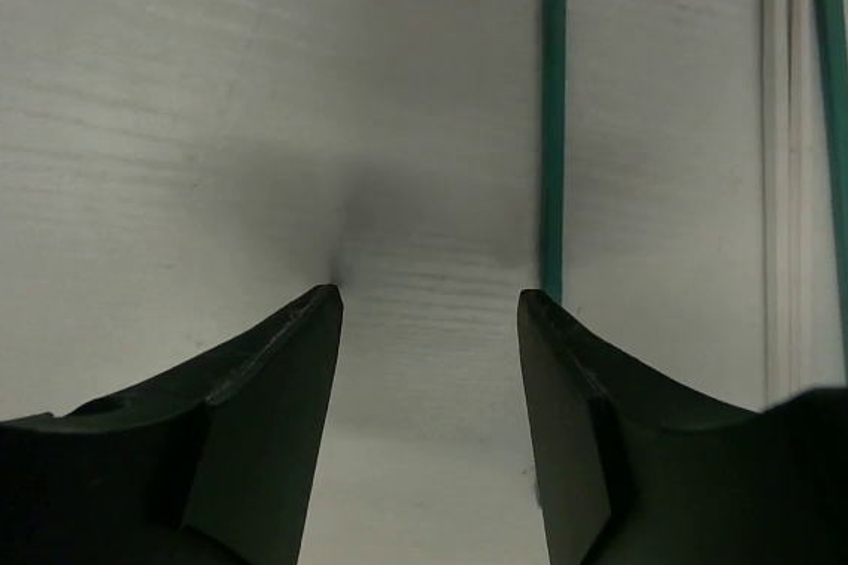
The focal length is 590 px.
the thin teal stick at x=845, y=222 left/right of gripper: right
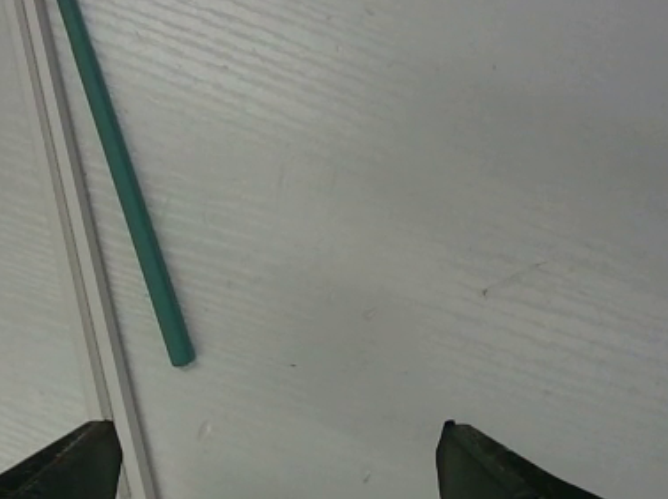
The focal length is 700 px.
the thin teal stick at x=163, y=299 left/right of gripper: left
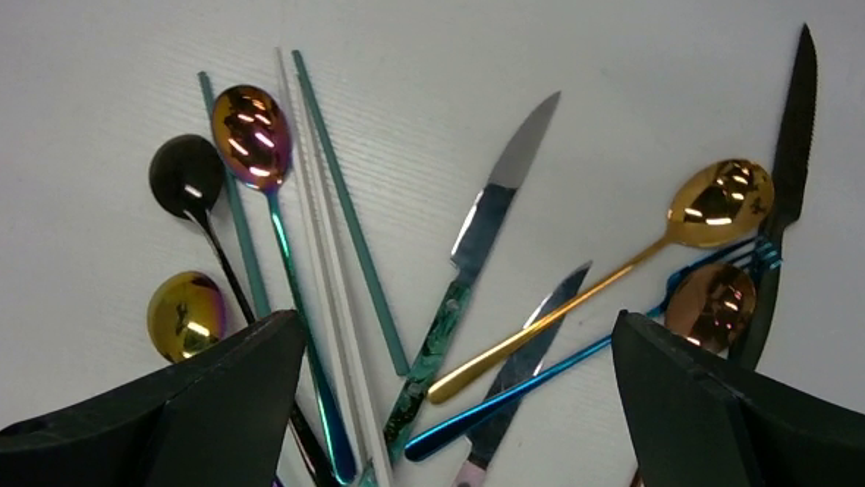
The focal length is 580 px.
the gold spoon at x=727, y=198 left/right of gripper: right
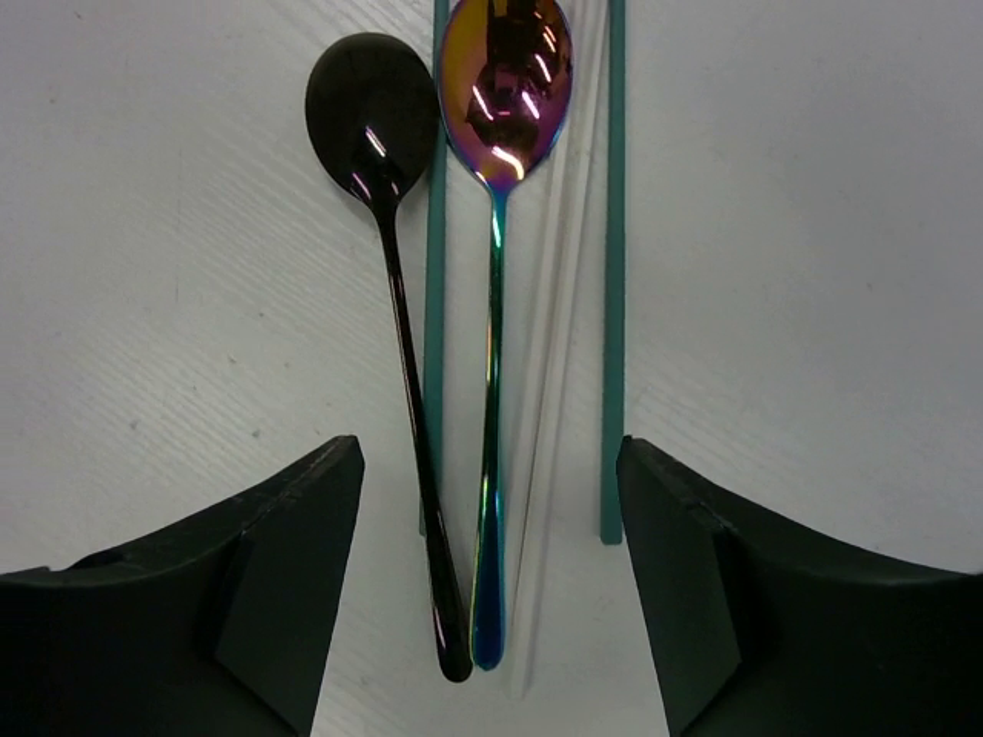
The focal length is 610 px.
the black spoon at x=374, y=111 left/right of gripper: left
